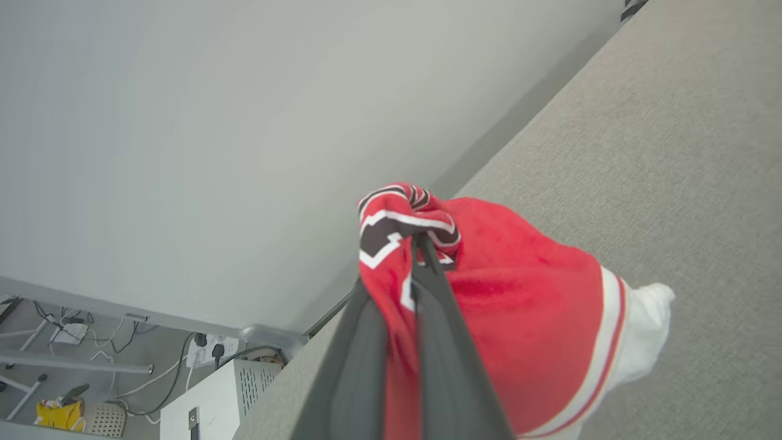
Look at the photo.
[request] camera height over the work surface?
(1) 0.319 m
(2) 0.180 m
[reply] 1
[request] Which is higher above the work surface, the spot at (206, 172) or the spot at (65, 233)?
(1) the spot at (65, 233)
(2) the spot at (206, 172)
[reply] 1
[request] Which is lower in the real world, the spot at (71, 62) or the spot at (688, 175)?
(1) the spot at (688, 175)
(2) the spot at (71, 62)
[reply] 1
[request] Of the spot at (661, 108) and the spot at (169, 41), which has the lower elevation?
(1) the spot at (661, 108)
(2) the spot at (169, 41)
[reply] 1
